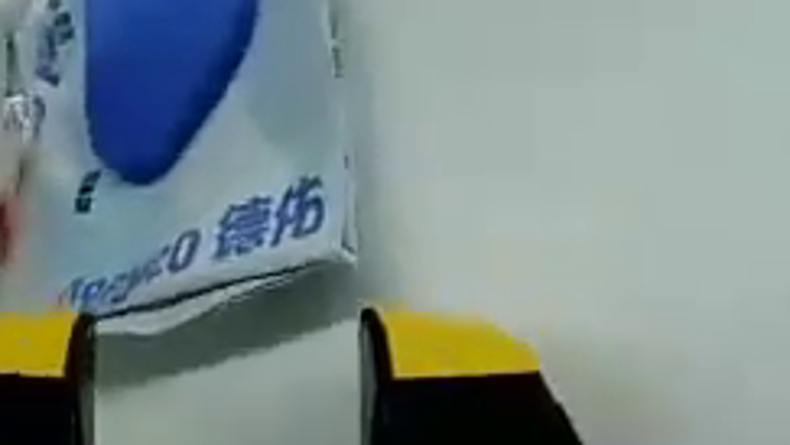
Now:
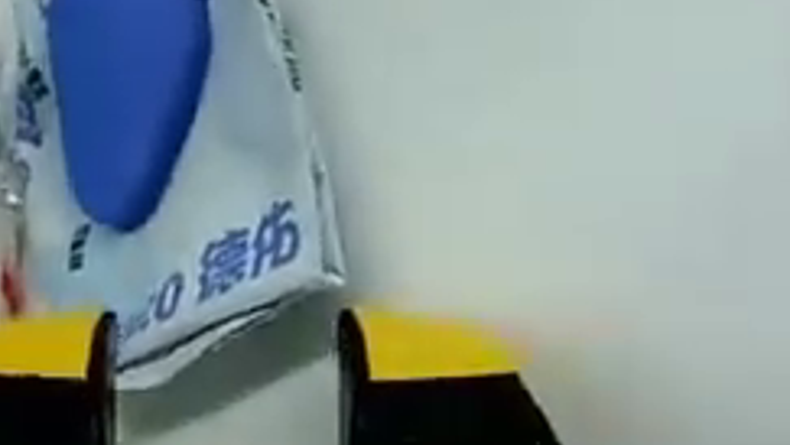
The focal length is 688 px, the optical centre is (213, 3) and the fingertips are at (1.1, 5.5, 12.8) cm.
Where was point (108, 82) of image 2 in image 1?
[142, 38]
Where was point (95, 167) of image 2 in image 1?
[117, 116]
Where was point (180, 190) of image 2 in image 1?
[204, 151]
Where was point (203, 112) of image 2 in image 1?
[239, 81]
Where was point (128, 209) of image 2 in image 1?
[146, 162]
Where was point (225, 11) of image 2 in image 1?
out of view
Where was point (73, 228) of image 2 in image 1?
[83, 172]
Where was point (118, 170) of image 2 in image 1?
[141, 123]
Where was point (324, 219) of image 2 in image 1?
[347, 198]
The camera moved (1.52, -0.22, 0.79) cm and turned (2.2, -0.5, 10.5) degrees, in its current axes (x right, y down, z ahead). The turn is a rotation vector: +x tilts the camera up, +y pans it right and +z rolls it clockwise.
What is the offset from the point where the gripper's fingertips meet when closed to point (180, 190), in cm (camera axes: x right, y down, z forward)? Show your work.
Match in image 1: (204, 151)
Lens distortion: small
Without the rotation = (204, 151) rotated by (-2.2, 0.5, -10.5) degrees = (240, 177)
Parallax in x = 240 - 180 = 60 px
Pixels from centre = 240 - 213 = 27 px
Depth = (focal length · move right - pixels from centre · move ahead) / parallax = (688 · 1.52 - 27 · 0.79) / 60 = (1045.76 - 21.33) / 60 = 1024.43 / 60 = 17.1 cm
Right of the camera = (x - centre x) · depth / focal length = (180 - 213) · 17.1 / 688 = -0.8 cm
Down from the camera = (y - centre y) · depth / focal length = (190 - 3) · 17.1 / 688 = 4.6 cm
Offset = (right, down, depth) - fingertips = (-0.8, 4.6, 17.1) - (1.1, 5.5, 12.8) = (-1.9, -0.9, 4.3) cm
Between the fingers? no
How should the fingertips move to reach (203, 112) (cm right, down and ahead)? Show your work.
Match in image 1: (239, 81)
Lens distortion: small
Without the rotation = (239, 81) rotated by (-2.2, 0.5, -10.5) degrees = (261, 101)
Parallax in x = 261 - 203 = 58 px
Pixels from centre = 261 - 213 = 48 px
Depth = (focal length · move right - pixels from centre · move ahead) / parallax = (688 · 1.52 - 48 · 0.79) / 58 = (1045.76 - 37.92) / 58 = 1007.84 / 58 = 17.4 cm
Right of the camera = (x - centre x) · depth / focal length = (203 - 213) · 17.4 / 688 = -0.3 cm
Down from the camera = (y - centre y) · depth / focal length = (112 - 3) · 17.4 / 688 = 2.8 cm
Offset = (right, down, depth) - fingertips = (-0.3, 2.8, 17.4) - (1.1, 5.5, 12.8) = (-1.4, -2.7, 4.6) cm
Between the fingers? no
